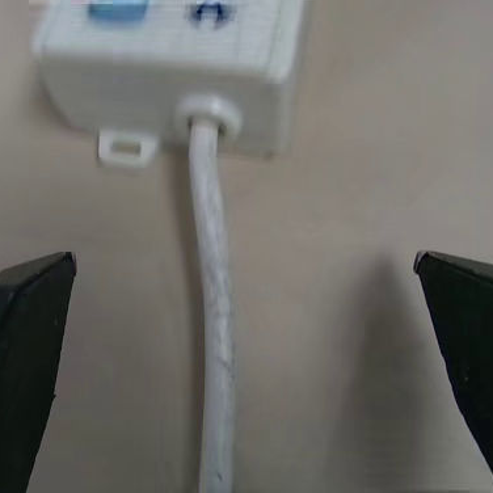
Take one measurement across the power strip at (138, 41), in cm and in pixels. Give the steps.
Real size ≈ 6.1 cm
Endpoints: (33, 41), (299, 41)
Apparent size = 299 - 33 = 266 px
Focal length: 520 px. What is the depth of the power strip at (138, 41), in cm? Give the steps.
Distance from the camera = focal length · real size / apparent size = 520 · 6.1 / 266 = 11.9 cm
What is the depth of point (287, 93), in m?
0.12
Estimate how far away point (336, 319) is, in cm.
11.4
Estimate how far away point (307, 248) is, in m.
0.12
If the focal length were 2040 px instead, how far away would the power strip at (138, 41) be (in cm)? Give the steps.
Distance from the camera = focal length · real size / apparent size = 2040 · 6.1 / 266 = 46.8 cm
